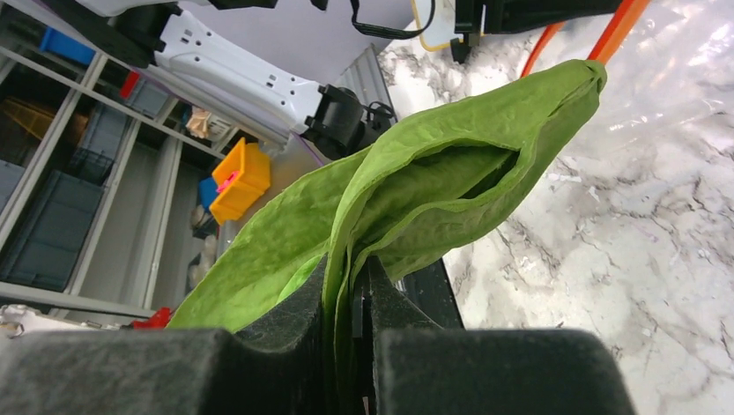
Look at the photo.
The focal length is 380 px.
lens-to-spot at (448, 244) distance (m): 0.15
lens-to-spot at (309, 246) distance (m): 0.16
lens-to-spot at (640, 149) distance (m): 0.34
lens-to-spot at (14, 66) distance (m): 2.09
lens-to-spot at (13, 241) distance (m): 1.70
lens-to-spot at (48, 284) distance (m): 1.72
